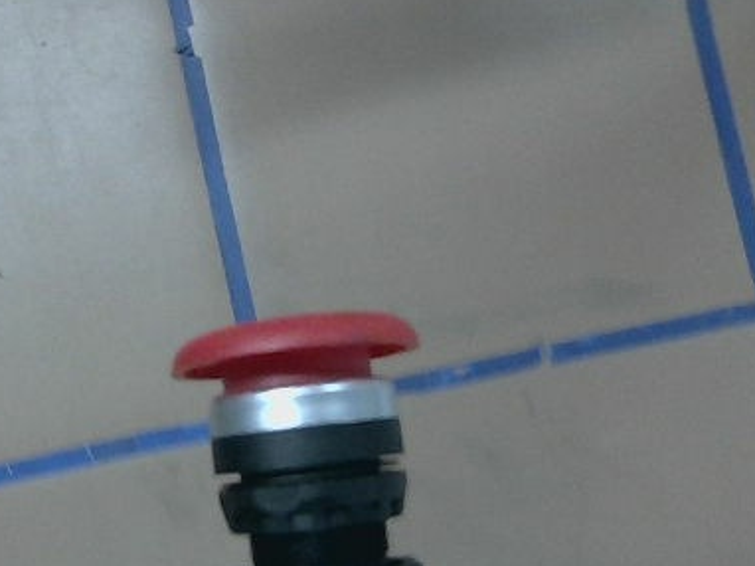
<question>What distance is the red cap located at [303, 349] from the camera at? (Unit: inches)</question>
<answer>5.2 in.</answer>
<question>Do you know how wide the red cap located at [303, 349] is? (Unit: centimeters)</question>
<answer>1.0 cm.</answer>
